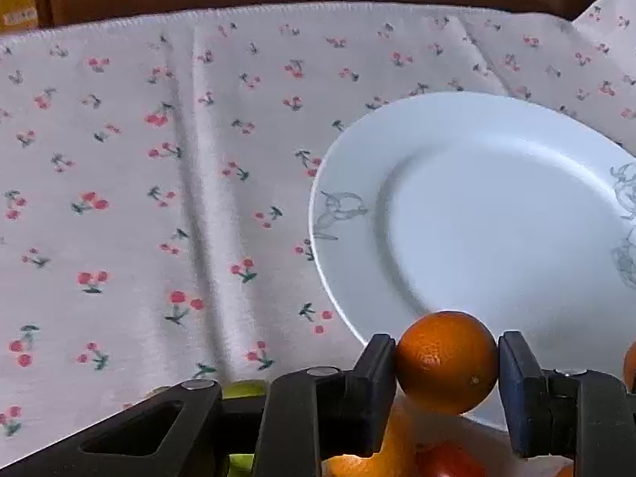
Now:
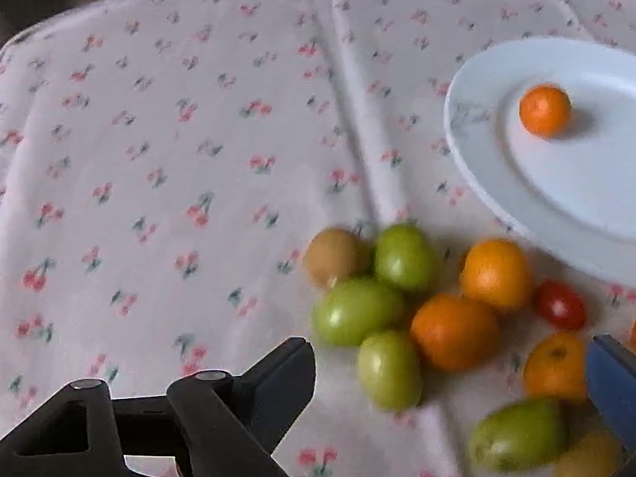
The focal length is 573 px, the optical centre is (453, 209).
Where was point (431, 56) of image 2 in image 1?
[303, 121]
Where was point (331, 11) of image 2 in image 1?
[190, 65]
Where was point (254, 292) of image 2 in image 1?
hidden
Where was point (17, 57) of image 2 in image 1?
out of view
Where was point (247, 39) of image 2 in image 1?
[91, 105]
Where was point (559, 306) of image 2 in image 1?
out of view
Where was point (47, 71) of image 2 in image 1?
out of view
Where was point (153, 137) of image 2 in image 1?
out of view
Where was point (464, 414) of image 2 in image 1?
out of view
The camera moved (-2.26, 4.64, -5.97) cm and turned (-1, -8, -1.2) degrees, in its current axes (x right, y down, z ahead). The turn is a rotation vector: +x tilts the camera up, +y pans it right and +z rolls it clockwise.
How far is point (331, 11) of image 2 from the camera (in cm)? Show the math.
Same point in image 1: (190, 65)
Lens distortion: too large to triangulate
Depth ≈ 38.1 cm
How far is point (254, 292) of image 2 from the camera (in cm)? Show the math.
Same point in image 1: hidden, so can't triangulate
Depth ≈ 23.1 cm
